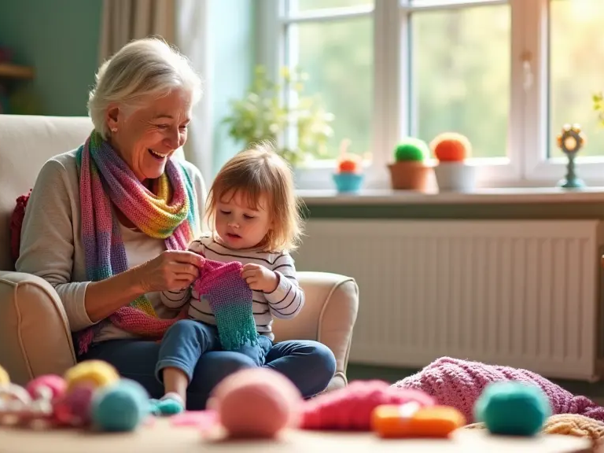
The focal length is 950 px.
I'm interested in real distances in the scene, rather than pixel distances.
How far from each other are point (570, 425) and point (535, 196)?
1377 millimetres

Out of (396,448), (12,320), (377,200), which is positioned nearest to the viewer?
(396,448)

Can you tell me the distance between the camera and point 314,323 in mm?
2148

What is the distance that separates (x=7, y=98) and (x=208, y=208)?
91.0 inches

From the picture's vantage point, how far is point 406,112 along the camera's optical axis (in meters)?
3.54

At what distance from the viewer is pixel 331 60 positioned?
3709mm

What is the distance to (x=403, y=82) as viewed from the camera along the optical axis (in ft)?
11.5

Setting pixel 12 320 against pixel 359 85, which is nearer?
pixel 12 320

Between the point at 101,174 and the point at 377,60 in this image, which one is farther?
the point at 377,60

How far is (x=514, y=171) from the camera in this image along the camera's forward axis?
3.30 metres

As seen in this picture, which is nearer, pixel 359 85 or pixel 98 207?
pixel 98 207

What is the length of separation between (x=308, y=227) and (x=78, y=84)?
1.18 m

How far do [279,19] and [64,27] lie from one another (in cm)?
90

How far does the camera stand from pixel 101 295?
186 cm

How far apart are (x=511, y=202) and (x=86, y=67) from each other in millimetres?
1806

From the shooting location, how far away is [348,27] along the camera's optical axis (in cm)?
366

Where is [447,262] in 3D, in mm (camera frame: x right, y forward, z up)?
(487, 3213, -120)

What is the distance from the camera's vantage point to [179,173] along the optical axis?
220cm

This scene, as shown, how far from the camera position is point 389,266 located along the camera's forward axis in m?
3.32

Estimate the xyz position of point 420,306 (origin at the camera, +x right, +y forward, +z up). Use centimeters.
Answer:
(41, 328, -27)

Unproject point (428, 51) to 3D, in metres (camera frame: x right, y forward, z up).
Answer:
(0.46, 3.51, 0.64)

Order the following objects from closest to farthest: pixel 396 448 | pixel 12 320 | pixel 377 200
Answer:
pixel 396 448, pixel 12 320, pixel 377 200

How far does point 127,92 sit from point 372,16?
174cm
